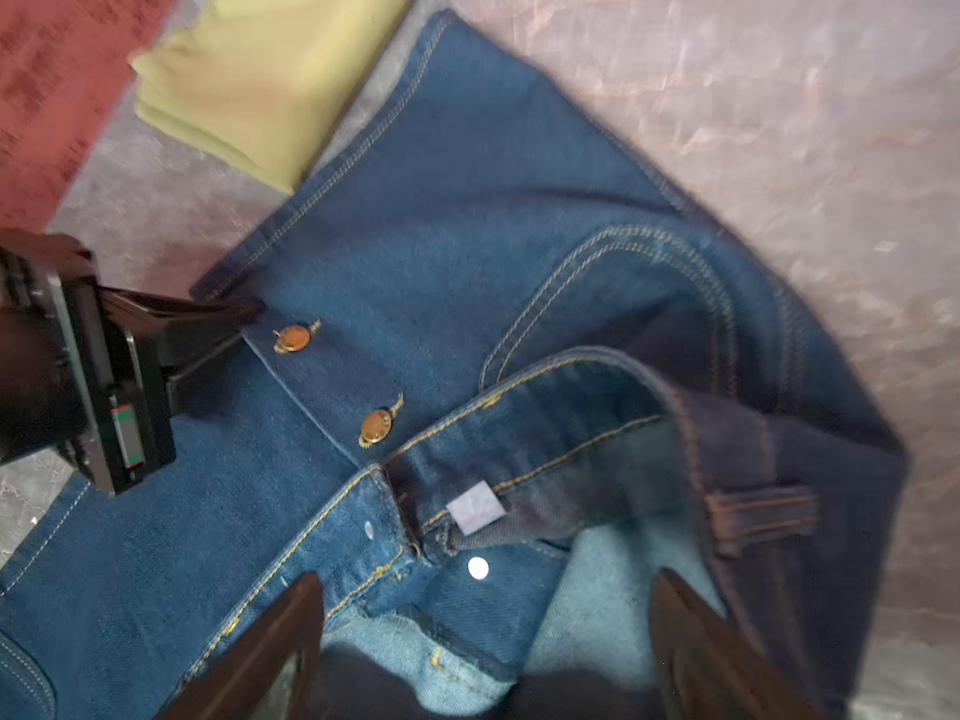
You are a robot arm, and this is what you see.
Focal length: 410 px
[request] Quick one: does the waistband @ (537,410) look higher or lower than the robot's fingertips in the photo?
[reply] higher
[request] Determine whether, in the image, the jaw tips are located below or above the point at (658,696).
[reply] above
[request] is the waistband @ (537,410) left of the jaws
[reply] no
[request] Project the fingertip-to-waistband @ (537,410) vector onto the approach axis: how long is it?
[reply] 8.7cm
